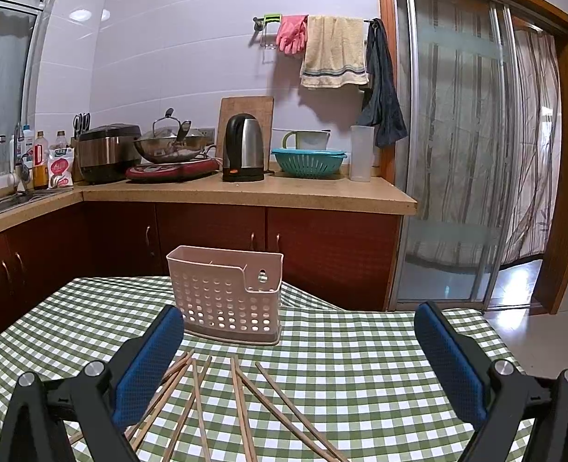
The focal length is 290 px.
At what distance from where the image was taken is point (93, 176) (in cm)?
96.5

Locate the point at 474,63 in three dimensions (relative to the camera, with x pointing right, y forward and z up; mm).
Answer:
(1117, 1183, 995)

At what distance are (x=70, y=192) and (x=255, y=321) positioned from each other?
90.5 centimetres

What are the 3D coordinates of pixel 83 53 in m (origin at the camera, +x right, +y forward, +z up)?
(-1.254, 1.162, 1.078)

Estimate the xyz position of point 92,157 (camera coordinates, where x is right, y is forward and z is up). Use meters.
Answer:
(-0.783, 0.942, 0.293)

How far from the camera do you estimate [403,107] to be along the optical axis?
4.030 ft

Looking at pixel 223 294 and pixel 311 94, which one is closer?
pixel 223 294

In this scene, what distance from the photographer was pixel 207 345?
44.6 cm

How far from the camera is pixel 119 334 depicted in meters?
0.439

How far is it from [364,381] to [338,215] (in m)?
0.474

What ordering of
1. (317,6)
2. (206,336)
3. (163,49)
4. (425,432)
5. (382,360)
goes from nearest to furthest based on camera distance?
(425,432)
(382,360)
(206,336)
(317,6)
(163,49)

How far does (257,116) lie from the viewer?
1.219 meters

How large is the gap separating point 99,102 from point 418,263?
7.216ft

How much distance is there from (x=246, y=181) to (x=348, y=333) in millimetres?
609

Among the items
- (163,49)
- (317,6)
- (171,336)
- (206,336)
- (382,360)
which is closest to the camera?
(171,336)

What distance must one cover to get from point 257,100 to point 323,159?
48.3 cm

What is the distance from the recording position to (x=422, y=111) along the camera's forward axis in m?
1.347

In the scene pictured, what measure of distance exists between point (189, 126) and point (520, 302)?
7.420ft

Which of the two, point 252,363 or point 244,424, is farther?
point 252,363

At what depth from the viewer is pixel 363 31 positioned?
0.996 m

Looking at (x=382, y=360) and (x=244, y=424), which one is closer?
(x=244, y=424)

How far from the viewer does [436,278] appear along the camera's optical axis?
159.8 centimetres

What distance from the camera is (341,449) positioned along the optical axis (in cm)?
25.6
